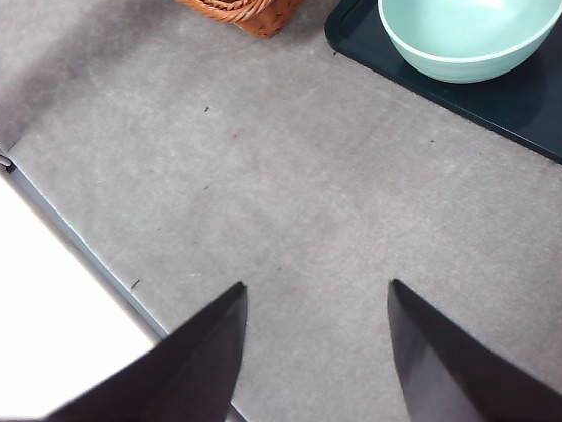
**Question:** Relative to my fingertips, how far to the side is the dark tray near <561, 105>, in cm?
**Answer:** right 16.7

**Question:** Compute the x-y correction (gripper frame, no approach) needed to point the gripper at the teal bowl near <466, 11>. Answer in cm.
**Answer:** right 11.8, up 7.1

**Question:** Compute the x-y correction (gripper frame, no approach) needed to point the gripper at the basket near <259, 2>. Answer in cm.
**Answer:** left 4.3, up 7.8

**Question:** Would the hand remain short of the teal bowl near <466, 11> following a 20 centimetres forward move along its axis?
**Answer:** Yes

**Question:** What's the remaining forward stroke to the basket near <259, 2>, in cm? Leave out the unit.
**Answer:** 27.2

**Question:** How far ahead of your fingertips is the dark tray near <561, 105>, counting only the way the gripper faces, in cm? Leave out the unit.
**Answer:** 20.6

